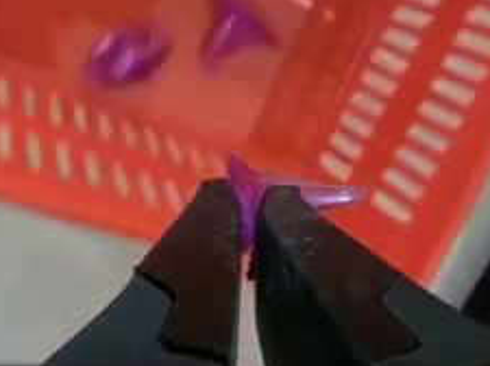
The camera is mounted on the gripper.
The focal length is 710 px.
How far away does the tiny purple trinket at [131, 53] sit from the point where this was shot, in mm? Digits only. 196
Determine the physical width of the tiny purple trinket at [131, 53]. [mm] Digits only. 22
